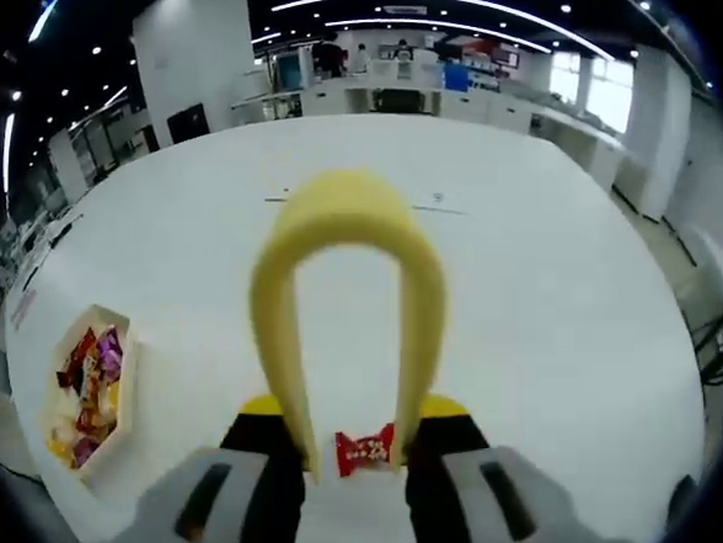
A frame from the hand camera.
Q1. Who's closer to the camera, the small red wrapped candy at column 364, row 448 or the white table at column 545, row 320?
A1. the small red wrapped candy

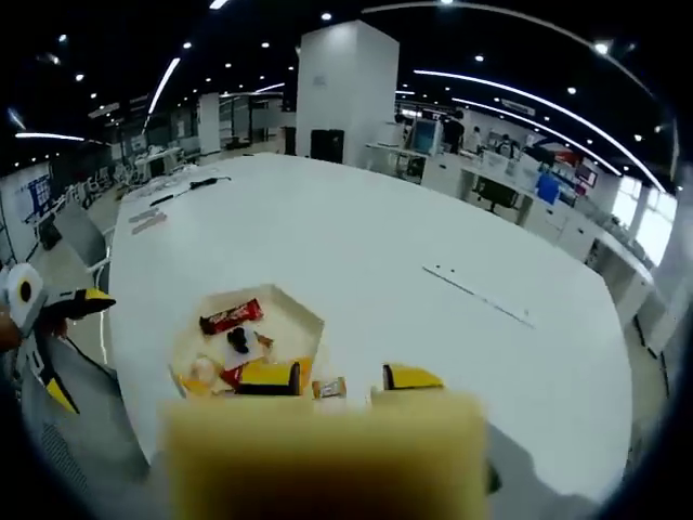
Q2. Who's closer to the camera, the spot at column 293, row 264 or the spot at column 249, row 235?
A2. the spot at column 293, row 264

